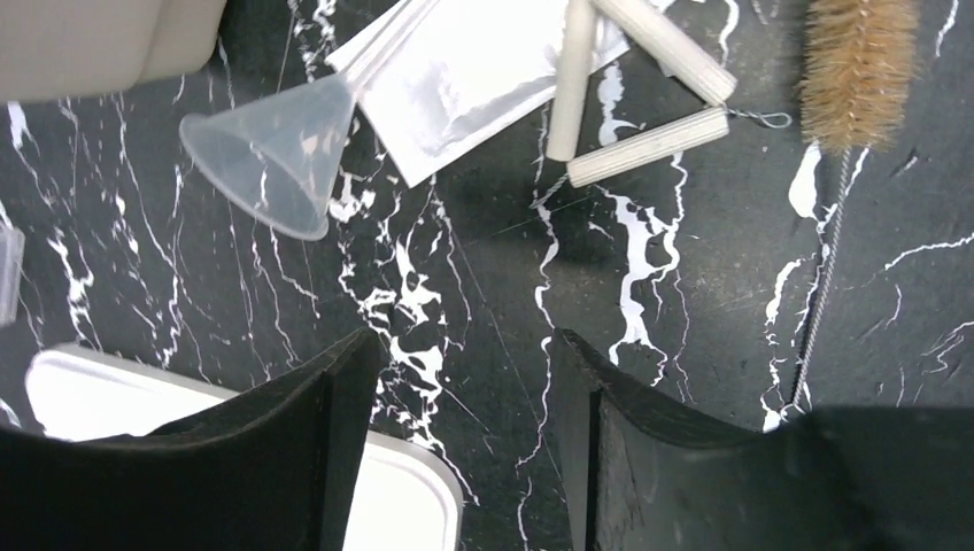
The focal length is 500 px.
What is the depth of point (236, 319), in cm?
26.6
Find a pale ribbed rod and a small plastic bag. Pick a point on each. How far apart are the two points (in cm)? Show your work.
Pale ribbed rod: at (698, 129), depth ≈ 16.7 cm
Small plastic bag: at (464, 79), depth ≈ 18.6 cm
Difference across the image ≈ 8.3 cm
Depth difference = 18.6 − 16.7 = 1.9 cm
Distance = √(difference across the image² + depth difference²) = √(8.3² + 1.9²) = 8.5 cm
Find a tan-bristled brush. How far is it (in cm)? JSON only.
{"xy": [860, 31], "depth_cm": 13.8}
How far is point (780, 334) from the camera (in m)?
0.192
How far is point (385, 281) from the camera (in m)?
0.232
